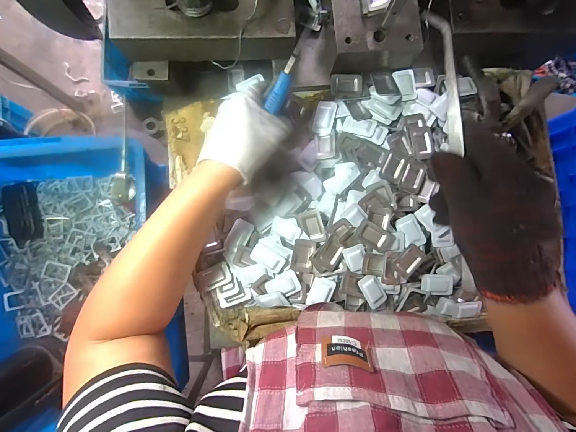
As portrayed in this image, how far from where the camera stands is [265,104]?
0.282 meters

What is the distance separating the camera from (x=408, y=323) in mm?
274

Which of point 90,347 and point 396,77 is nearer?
point 90,347

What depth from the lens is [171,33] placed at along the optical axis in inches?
11.36

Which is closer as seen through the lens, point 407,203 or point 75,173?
point 407,203

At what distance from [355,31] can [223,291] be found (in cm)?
34.1

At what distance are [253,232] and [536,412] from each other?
11.65 inches

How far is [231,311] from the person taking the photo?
33.5 cm

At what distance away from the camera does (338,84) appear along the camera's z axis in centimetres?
33.9

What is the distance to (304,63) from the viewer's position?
34.4 cm

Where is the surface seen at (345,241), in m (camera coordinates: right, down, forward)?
(0.070, 0.031, 0.321)

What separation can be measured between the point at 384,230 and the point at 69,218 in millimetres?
600

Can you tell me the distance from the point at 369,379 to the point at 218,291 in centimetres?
19.5

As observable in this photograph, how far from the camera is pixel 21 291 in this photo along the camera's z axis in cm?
53.5

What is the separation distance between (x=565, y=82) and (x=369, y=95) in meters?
1.137

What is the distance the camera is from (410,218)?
0.330 meters

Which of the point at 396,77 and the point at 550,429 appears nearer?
the point at 550,429

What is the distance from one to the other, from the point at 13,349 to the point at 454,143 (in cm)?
81.0

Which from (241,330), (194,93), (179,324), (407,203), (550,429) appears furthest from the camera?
(179,324)

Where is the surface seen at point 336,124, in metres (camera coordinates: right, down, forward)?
(0.064, -0.121, 0.350)

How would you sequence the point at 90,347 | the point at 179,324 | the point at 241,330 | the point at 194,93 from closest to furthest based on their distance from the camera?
1. the point at 90,347
2. the point at 241,330
3. the point at 194,93
4. the point at 179,324

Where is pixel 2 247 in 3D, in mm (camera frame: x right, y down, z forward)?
(-554, 62, 516)

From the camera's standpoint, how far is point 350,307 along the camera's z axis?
1.059ft
